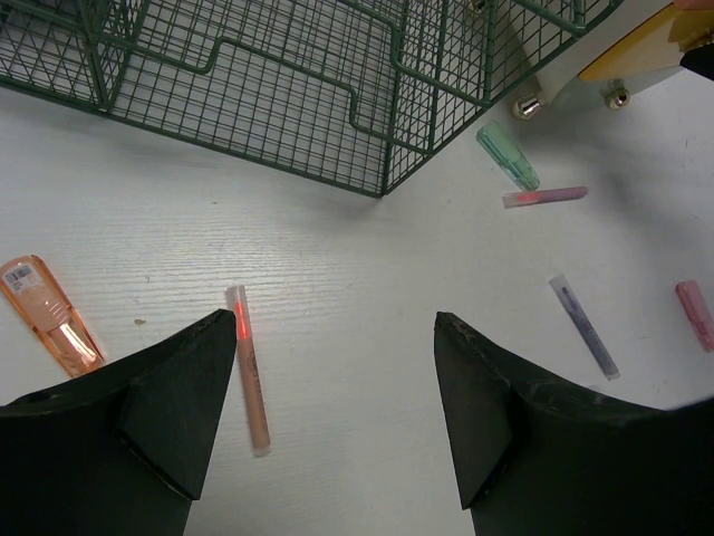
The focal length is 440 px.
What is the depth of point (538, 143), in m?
0.480
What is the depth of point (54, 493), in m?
0.062
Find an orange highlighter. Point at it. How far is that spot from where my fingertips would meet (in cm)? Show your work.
Where the fingertips would meet: pixel (332, 321), depth ≈ 14.9 cm
Orange highlighter: pixel (237, 293), depth ≈ 32.2 cm
Forward = object depth - fingertip depth = 32.2 - 14.9 = 17.3 cm
Right of the fingertips ≈ -7.7 cm
Down from the fingertips ≈ -0.1 cm
Distance = √(forward² + right² + down²) = √(17.3² + (-7.7)² + (-0.1)²) = 18.9 cm
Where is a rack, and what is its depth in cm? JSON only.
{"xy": [229, 69], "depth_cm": 36.0}
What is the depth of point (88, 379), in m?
0.087
